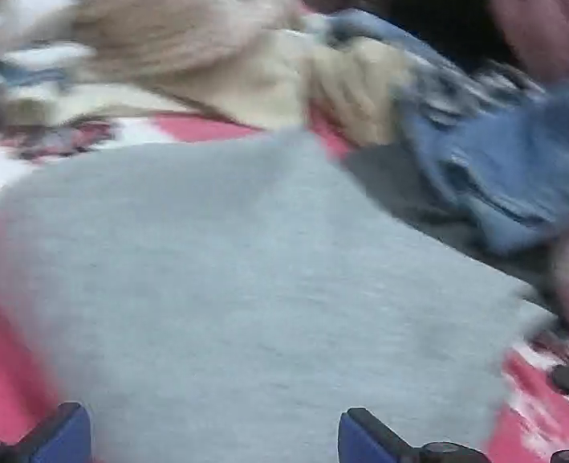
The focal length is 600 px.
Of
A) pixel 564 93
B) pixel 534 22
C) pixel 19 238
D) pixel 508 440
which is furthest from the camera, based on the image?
pixel 534 22

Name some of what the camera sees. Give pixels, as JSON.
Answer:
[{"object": "grey garment", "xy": [244, 295]}]

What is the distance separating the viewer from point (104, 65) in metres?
0.464

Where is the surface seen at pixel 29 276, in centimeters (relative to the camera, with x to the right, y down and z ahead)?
(-10.2, 1.7, 22.7)

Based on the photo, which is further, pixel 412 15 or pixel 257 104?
pixel 412 15

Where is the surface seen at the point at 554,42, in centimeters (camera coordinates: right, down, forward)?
(42.2, -29.5, 83.7)

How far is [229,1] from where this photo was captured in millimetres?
473

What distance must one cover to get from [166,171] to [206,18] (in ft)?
0.769

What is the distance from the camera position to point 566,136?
21.03 inches

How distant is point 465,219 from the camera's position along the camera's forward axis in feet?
1.794

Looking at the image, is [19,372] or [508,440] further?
[508,440]

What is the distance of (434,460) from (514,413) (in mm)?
337

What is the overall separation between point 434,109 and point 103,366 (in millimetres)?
445

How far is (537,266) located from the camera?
534 millimetres

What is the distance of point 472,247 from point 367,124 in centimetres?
15.6

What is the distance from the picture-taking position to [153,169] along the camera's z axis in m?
0.276

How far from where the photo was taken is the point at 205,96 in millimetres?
505

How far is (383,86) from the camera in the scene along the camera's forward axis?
1.896 ft
